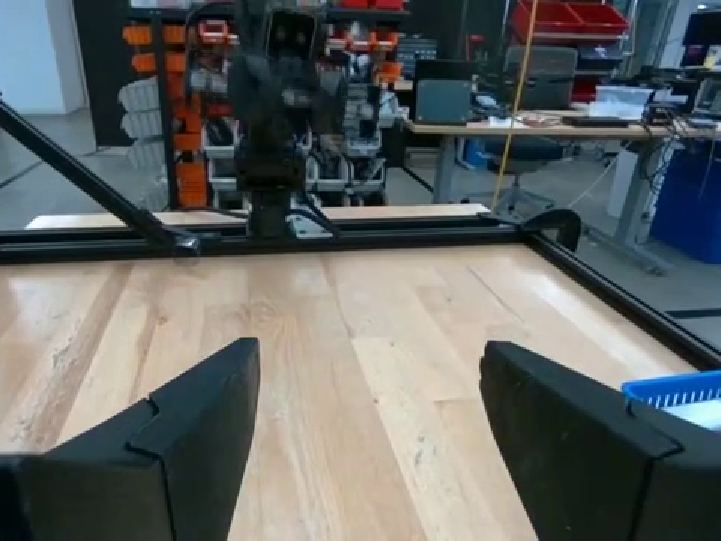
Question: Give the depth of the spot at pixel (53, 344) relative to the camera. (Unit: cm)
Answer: 42.7

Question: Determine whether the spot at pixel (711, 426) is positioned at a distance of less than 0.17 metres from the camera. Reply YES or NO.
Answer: NO

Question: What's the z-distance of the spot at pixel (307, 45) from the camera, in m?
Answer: 0.452

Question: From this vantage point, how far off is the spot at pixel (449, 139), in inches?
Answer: 101.6

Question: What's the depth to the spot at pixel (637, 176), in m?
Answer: 2.909

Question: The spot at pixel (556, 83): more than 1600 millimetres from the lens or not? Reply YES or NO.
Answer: YES

